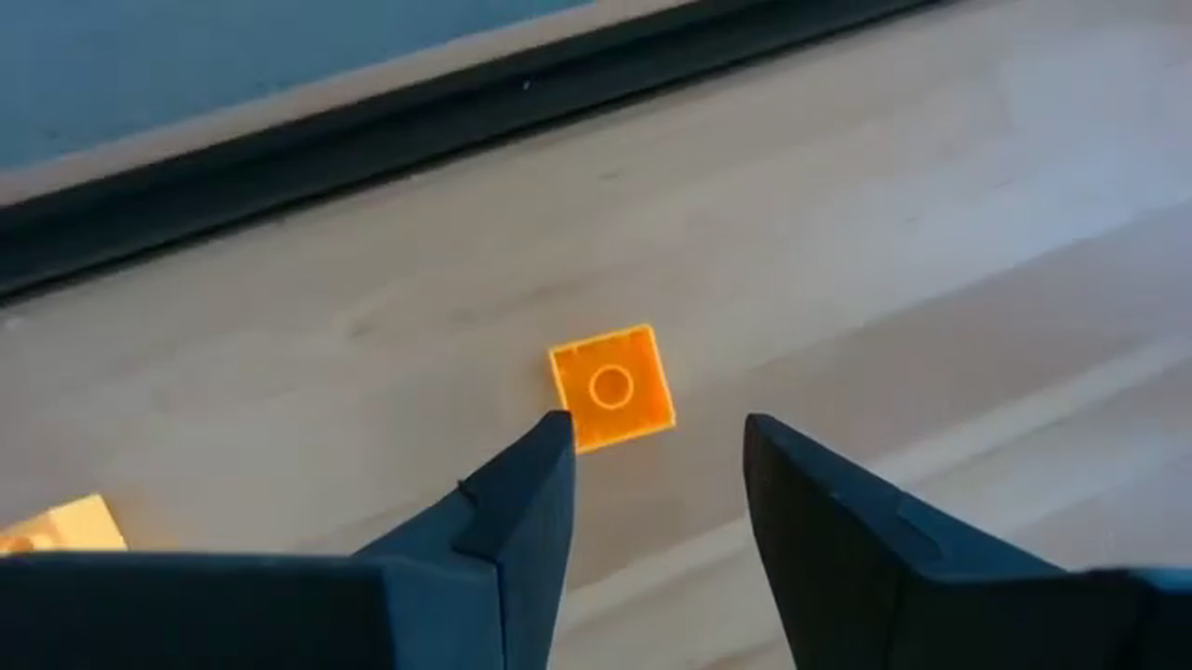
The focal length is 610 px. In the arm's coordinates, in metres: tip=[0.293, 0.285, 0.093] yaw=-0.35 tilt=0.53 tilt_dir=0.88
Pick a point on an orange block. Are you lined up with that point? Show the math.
Orange block: pixel (613, 389)
Spot straight below the gripper: (583, 439)
Gap right in the image ≈ 0.008 m
Gap up in the image ≈ 0.016 m
Image right, in the arm's axes = (cos(yaw), sin(yaw)) = (cos(-0.35), sin(-0.35)) = (0.939, -0.343)
Image up, in the arm's axes = (-sin(yaw), cos(yaw)) = (0.343, 0.939)
Move = gap right × image right + gap up × image up = 0.008 × (0.939, -0.343) + 0.016 × (0.343, 0.939) = (0.013, 0.012) m
New position = tip + move = (0.293, 0.285) + (0.013, 0.012) = (0.306, 0.297) m
Distance to move = √(0.013² + 0.012²) = 0.018 m
Lined up (within 0.02 m)? 0.018 < 0.02, so yes
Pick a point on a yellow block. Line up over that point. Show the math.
Yellow block: pixel (56, 531)
Spot straight below the gripper: (583, 439)
Gap right in the image ≈ -0.144 m
Gap up in the image ≈ -0.024 m
Image right, in the arm's axes = (cos(yaw), sin(yaw)) = (cos(-0.35), sin(-0.35)) = (0.939, -0.343)
Image up, in the arm's axes = (-sin(yaw), cos(yaw)) = (0.343, 0.939)
Move = gap right × image right + gap up × image up = -0.144 × (0.939, -0.343) + (-0.024) × (0.343, 0.939) = (-0.143, 0.027) m
New position = tip + move = (0.293, 0.285) + (-0.143, 0.027) = (0.150, 0.312) m
Distance to move = √((-0.143)² + 0.027²) = 0.146 m
Already lined up (within 0.02 m)? 0.146 ≥ 0.02, so no
